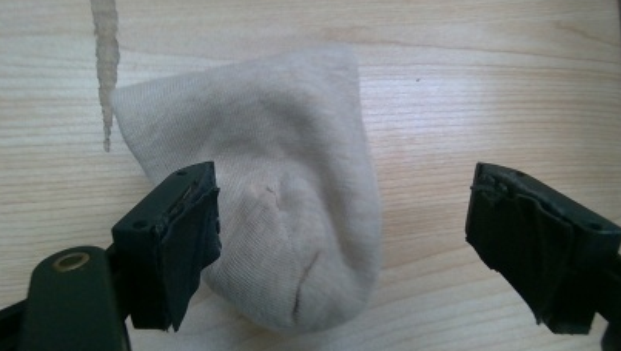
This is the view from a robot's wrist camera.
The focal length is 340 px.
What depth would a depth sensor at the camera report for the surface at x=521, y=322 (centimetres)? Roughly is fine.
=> 15
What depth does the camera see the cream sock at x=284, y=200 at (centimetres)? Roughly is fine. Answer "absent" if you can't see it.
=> 14
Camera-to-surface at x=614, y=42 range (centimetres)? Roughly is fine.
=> 17
